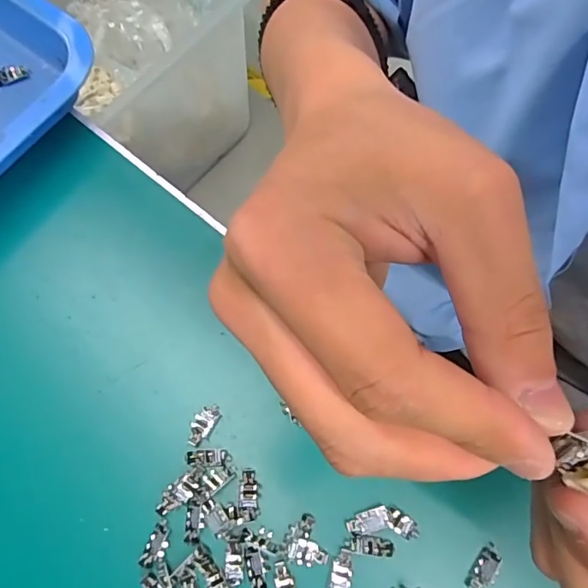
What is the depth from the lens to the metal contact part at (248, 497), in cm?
28.8
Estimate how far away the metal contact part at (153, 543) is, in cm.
28.3
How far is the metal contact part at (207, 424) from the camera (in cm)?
30.1
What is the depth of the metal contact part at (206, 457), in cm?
29.5
